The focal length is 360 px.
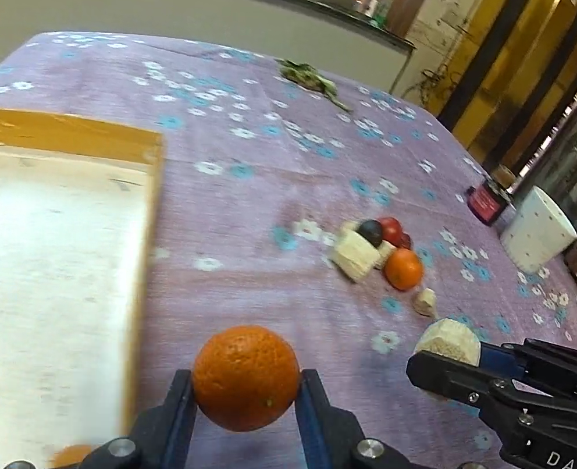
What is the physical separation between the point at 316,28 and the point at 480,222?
1.062 meters

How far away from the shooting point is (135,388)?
0.164m

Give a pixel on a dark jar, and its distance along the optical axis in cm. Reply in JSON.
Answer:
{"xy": [489, 200], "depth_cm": 48.7}

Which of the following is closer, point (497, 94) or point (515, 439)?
point (515, 439)

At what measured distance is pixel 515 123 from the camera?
4.276ft

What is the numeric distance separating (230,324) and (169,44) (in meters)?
0.546

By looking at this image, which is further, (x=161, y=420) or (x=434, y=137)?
(x=434, y=137)

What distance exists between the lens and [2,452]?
10.4 cm

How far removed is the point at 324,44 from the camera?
1.270 m

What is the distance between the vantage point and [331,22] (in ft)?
3.974

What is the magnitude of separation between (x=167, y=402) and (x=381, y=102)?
75.6 cm

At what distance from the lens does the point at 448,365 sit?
0.475 ft

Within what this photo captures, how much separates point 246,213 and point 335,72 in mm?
1283

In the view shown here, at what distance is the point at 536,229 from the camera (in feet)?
1.387

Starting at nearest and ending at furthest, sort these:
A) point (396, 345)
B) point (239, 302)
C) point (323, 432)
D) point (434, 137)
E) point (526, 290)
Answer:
point (323, 432), point (239, 302), point (396, 345), point (526, 290), point (434, 137)

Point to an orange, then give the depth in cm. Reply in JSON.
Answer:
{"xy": [246, 377], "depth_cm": 9.7}

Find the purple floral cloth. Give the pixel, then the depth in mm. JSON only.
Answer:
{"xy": [249, 189], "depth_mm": 320}

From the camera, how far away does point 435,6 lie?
122.5 centimetres

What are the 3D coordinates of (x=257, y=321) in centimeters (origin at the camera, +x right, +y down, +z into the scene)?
(-2.0, 5.6, 22.6)

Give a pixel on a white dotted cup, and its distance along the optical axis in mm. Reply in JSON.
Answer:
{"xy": [538, 228], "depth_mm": 420}

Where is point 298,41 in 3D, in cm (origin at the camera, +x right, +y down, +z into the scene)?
(5.7, -74.8, 123.6)
